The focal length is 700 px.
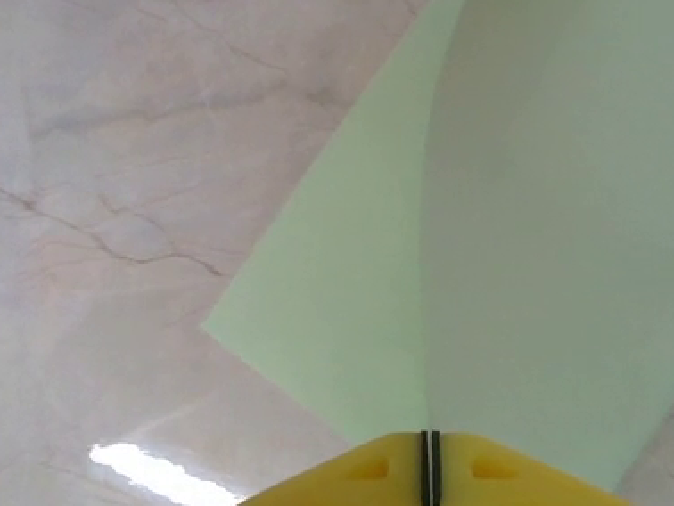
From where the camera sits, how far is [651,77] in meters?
0.148

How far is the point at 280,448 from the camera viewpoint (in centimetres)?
16.3

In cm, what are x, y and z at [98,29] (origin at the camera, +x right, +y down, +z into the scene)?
(-5.9, -5.6, 18.0)

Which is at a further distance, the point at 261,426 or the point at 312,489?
the point at 261,426

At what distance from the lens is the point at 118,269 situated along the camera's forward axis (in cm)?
17.4

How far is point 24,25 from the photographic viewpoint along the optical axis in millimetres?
184

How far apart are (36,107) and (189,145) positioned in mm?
42

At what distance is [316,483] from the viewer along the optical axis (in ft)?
0.255

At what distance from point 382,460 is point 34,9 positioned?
0.156 meters

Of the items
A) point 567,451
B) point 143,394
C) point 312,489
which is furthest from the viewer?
point 143,394

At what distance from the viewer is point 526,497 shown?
71 mm

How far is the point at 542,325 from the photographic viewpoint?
6.01 inches

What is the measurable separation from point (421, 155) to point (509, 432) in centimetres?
6.5

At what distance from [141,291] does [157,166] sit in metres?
0.030

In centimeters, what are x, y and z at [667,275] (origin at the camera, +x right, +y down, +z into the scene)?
(7.2, 0.5, 14.6)

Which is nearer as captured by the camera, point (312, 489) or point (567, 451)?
point (312, 489)

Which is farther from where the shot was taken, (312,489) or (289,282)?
(289,282)

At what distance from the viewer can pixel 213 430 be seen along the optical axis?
0.167 meters

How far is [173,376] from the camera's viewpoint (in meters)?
0.170

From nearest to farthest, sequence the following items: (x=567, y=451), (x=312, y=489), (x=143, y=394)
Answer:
(x=312, y=489)
(x=567, y=451)
(x=143, y=394)

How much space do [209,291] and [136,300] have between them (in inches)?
0.72

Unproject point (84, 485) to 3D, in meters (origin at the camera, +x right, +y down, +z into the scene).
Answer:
(-0.058, 0.054, 0.173)
